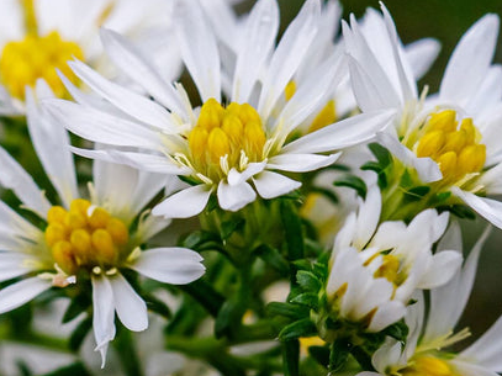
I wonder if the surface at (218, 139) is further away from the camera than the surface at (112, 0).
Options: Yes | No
No
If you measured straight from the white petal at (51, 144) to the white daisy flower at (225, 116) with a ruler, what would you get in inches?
0.3 in
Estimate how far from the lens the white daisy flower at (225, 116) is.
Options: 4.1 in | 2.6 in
2.6 in
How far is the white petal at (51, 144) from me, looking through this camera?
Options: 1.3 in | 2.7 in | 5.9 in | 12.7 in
2.7 in
